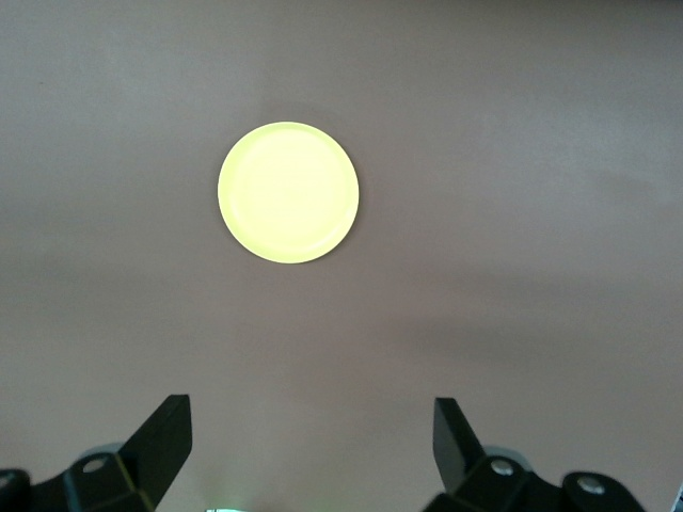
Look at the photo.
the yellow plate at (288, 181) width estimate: 186mm
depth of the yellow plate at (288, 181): 556mm
